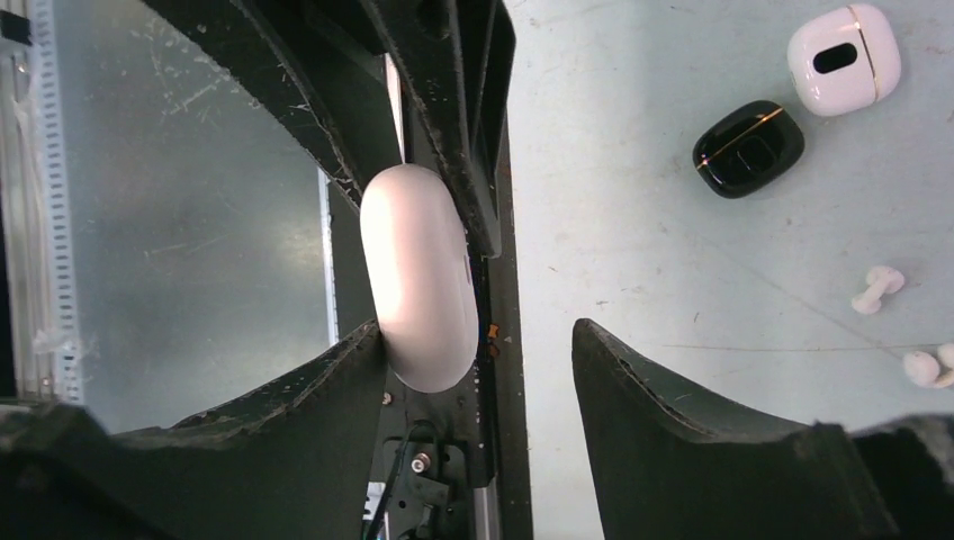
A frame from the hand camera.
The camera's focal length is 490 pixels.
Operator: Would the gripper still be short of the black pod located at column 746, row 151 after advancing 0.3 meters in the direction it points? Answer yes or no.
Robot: No.
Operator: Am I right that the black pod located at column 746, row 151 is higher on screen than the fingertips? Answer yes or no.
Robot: Yes.
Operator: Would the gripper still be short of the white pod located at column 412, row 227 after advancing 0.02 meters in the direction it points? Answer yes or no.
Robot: No.
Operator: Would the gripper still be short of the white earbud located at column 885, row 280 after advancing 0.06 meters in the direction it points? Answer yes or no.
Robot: Yes.
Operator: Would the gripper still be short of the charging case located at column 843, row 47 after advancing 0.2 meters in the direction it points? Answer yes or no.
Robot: No.
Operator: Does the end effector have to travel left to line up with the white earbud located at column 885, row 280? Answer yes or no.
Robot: No.
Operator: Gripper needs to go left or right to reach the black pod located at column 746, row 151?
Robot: Right.
